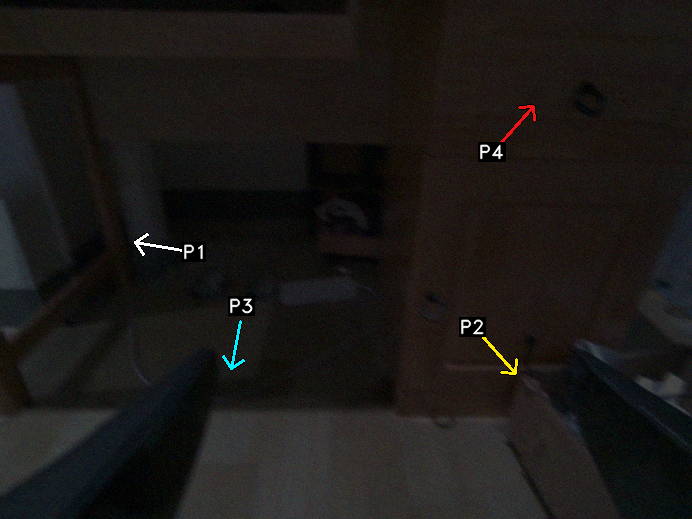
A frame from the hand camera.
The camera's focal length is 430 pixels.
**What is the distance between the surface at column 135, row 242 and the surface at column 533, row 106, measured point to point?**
1.20 meters.

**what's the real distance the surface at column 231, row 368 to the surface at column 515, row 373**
0.58 meters.

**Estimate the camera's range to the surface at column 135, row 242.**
1.34 meters.

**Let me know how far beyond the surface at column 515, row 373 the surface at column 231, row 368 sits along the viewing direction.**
0.16 meters.

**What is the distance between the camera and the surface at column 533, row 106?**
0.57 meters.

